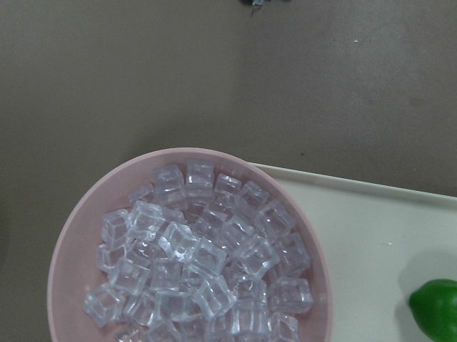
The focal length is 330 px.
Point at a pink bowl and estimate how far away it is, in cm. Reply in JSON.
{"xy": [75, 274], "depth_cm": 26.0}
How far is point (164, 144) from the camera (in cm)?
34.8
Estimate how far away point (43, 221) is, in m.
0.36
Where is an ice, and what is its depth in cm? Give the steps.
Location: (103, 303)
Opposite edges: (92, 290), (116, 318)
Apparent span = √((116 - 92)² + (318 - 290)²) = 37 px
Real span ≈ 3.0 cm
Distance from the camera = focal length · real span / apparent span = 330 · 3.0 / 37 = 26.8 cm
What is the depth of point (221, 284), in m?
0.25
